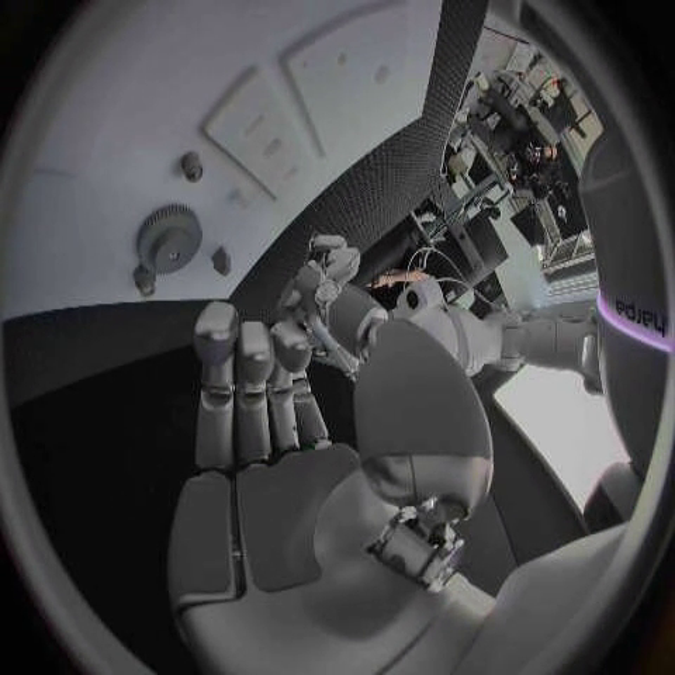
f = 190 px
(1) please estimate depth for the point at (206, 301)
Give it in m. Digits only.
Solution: 0.256
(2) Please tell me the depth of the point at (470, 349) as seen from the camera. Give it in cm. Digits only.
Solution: 25.0
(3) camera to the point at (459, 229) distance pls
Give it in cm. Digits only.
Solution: 96.3
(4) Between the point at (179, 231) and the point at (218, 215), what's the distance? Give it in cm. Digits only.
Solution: 4.8
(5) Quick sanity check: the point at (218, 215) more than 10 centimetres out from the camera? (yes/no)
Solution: yes
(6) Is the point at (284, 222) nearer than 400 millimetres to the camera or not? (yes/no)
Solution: yes
